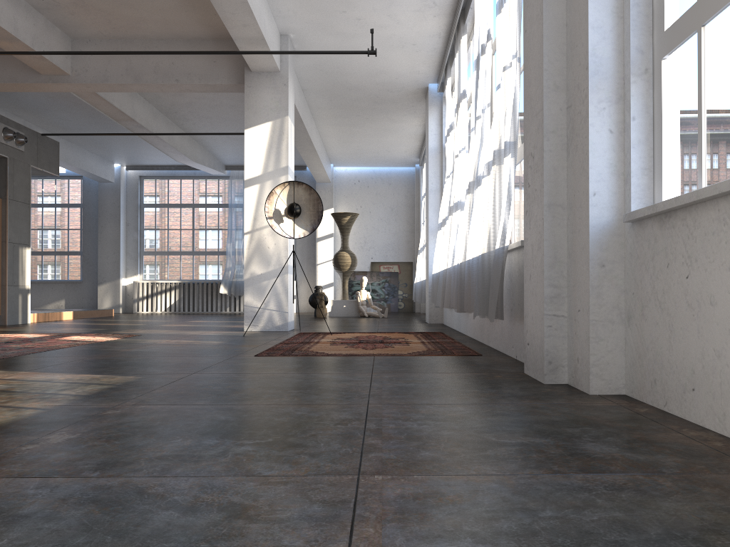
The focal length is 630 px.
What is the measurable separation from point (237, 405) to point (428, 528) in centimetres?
164

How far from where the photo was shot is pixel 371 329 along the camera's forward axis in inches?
346

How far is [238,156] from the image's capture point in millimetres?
15865

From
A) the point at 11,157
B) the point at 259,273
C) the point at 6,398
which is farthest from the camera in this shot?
the point at 11,157

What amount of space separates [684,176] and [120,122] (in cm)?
1052

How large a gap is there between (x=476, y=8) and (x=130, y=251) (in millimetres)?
13427

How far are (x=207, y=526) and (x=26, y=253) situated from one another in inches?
437

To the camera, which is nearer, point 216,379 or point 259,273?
point 216,379

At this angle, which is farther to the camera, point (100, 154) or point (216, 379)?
point (100, 154)

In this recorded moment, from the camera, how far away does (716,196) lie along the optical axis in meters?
2.19

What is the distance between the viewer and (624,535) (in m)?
1.27

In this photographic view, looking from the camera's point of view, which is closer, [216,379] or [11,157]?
[216,379]

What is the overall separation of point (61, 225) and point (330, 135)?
28.0 ft

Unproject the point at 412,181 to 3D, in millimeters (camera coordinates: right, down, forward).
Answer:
(563, -2904, 17391)

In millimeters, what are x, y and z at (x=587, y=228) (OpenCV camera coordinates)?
(956, -286, 3093)

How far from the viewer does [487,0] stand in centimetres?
595

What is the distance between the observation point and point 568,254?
340 cm

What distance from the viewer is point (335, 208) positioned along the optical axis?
17.3m

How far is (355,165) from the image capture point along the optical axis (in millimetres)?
17017

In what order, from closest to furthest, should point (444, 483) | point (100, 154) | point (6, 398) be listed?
point (444, 483) < point (6, 398) < point (100, 154)

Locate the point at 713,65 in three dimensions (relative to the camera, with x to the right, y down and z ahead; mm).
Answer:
(1252, -867, 2462)

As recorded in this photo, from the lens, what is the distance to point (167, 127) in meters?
12.4

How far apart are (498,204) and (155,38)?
615 centimetres
